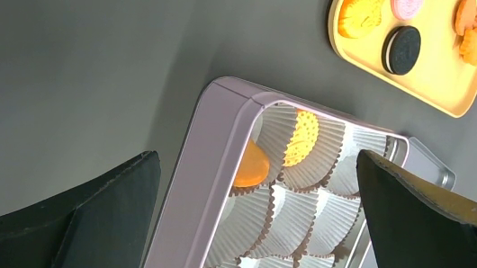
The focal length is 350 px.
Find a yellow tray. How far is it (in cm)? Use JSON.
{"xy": [441, 79], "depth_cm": 41.5}
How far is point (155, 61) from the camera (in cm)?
20.6
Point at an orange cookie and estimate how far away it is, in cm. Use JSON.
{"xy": [464, 18], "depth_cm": 38.9}
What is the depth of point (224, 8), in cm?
22.2
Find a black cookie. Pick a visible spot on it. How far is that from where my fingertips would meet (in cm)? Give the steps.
Where the fingertips would meet: pixel (257, 159), depth ~ 14.9 cm
Black cookie: pixel (400, 49), depth ~ 32.8 cm
Ahead = object depth - fingertip depth = 32.8 - 14.9 = 17.9 cm
Right of the fingertips ~ 13.6 cm
Down from the fingertips ~ -7.9 cm
Distance = sqrt(ahead**2 + right**2 + down**2) = sqrt(17.9**2 + 13.6**2 + (-7.9)**2) = 23.8 cm
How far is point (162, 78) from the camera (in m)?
0.212
